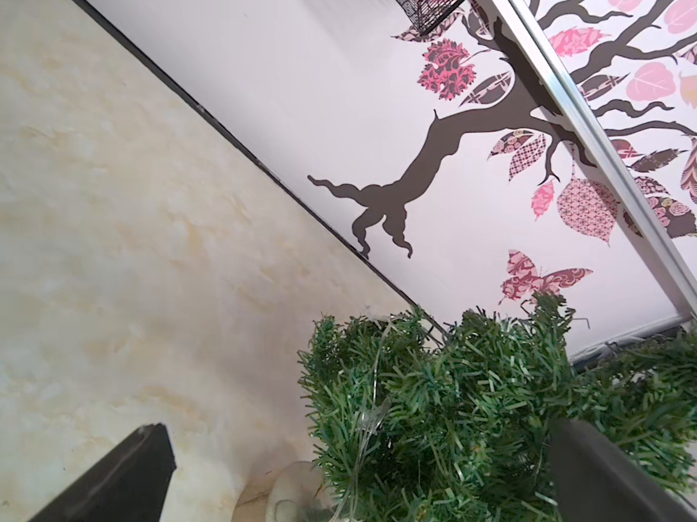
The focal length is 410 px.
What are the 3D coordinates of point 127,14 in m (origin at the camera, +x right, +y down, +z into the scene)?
(-0.305, -0.321, 0.547)

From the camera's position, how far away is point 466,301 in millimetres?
894

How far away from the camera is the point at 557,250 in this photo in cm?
79.3

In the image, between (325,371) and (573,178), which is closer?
(325,371)

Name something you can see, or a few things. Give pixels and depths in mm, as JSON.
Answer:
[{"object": "tree", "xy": [452, 437], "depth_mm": 235}]

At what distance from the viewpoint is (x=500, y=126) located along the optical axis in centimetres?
63.1

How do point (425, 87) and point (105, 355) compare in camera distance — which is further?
point (425, 87)

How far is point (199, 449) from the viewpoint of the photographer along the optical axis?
0.396m

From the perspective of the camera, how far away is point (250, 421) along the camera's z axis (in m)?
0.446

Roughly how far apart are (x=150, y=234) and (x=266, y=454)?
0.817ft

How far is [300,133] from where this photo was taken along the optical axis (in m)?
0.652

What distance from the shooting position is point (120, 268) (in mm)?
412

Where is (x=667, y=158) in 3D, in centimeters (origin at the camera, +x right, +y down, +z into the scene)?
(51.4, -15.6, 63.7)

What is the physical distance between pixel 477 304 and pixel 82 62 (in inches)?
31.15

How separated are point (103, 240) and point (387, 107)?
1.370 feet

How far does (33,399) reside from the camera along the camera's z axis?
1.053ft

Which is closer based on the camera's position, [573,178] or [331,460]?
[331,460]

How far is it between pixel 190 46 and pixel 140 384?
0.435 meters
